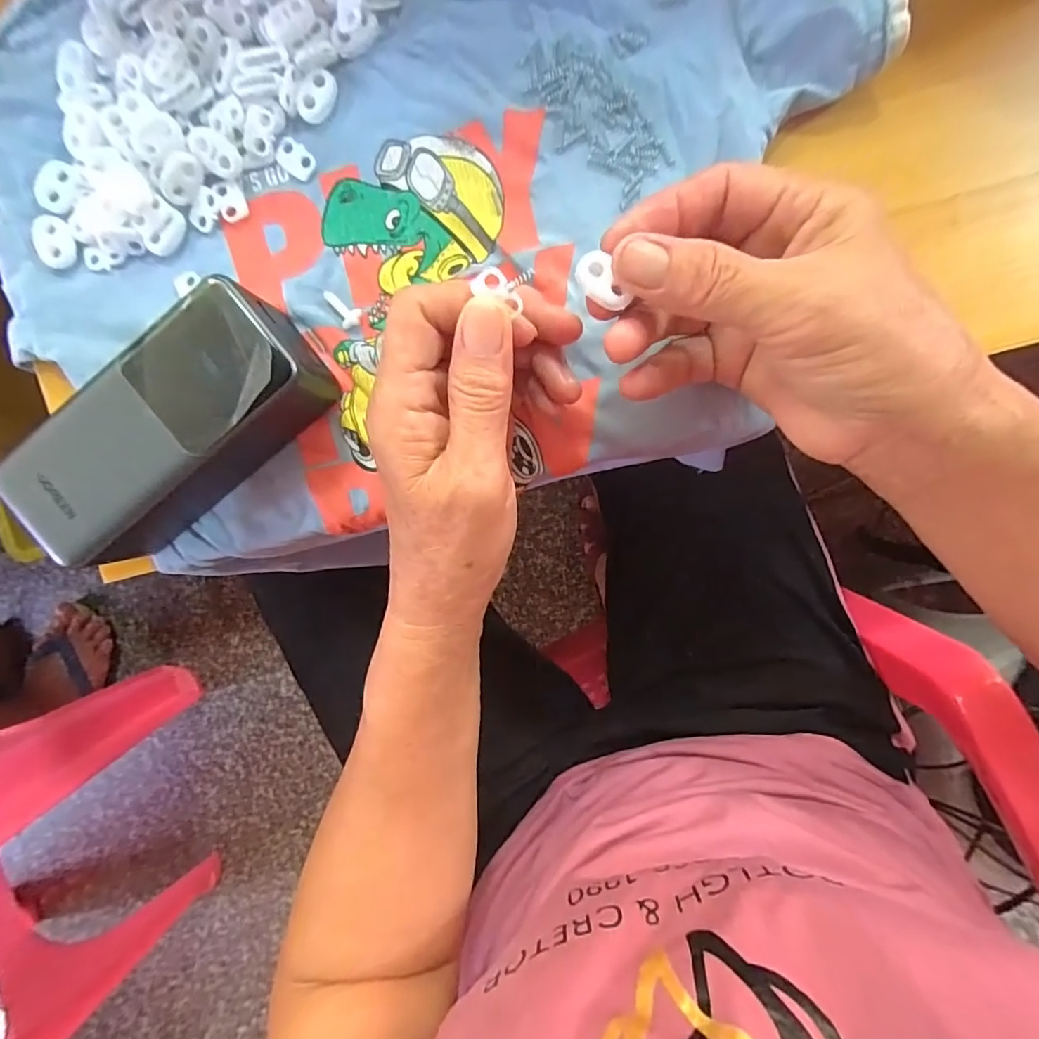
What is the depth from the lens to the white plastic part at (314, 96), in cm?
24.0
